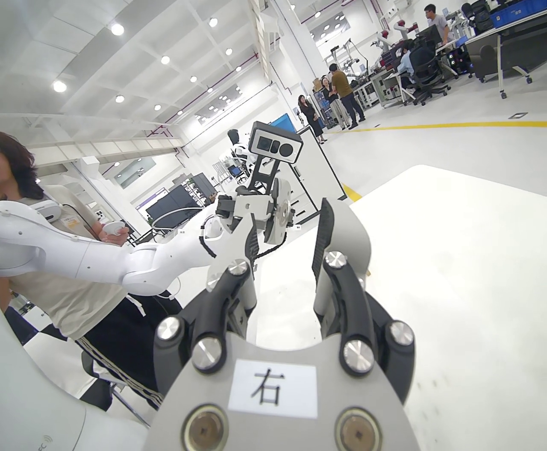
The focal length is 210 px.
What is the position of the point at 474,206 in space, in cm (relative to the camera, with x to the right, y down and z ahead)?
(38.4, -1.4, 35.5)

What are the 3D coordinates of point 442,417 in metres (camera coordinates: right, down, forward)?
(0.178, 0.210, 0.179)

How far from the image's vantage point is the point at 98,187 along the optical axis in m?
4.716

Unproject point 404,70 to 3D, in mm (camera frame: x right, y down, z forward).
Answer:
(2600, -2809, 3729)

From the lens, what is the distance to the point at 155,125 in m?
5.997

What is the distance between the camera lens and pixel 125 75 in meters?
3.868

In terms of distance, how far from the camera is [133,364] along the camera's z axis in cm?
74.7

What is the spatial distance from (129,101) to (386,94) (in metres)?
6.224

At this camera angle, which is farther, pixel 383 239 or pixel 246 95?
pixel 246 95

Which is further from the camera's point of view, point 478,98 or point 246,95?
point 246,95

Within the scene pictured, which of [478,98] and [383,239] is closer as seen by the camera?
[383,239]

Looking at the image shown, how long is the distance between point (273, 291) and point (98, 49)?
4.617 metres

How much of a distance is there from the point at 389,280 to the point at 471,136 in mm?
2415

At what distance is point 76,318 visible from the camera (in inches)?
24.50

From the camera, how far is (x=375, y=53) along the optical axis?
5558mm

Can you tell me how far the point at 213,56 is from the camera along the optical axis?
16.139ft

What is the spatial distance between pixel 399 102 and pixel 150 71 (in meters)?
5.634

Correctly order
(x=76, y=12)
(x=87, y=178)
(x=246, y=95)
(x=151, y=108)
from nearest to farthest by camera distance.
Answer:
(x=76, y=12), (x=87, y=178), (x=151, y=108), (x=246, y=95)

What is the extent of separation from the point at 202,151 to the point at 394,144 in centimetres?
518.4

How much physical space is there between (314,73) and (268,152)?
5.835 metres

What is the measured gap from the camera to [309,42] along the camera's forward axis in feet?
15.148

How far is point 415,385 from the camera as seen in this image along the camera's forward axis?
21.7cm

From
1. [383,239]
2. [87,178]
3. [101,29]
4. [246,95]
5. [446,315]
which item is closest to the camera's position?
[446,315]
